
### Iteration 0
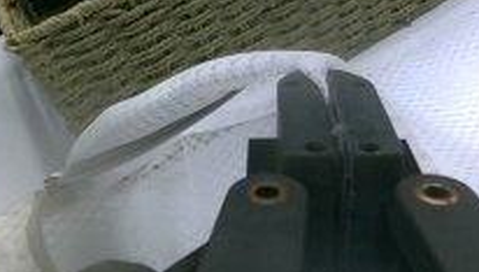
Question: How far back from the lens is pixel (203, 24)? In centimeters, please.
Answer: 29.1 cm.

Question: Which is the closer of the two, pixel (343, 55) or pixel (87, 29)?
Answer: Pixel (87, 29).


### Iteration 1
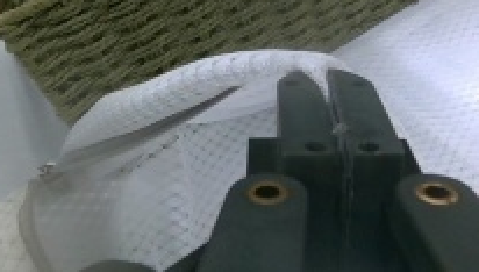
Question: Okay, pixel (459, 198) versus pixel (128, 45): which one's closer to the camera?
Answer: Pixel (459, 198), I think.

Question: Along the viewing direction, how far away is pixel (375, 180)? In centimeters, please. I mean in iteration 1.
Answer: About 8.2 cm.

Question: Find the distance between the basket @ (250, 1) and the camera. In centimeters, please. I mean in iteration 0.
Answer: Maybe 29.7 cm.

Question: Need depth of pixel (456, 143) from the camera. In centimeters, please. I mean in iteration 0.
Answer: Maybe 29.0 cm.

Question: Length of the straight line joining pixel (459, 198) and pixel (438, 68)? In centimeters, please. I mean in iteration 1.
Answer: approx 25.6 cm

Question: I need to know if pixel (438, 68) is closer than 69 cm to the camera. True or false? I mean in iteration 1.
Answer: True.

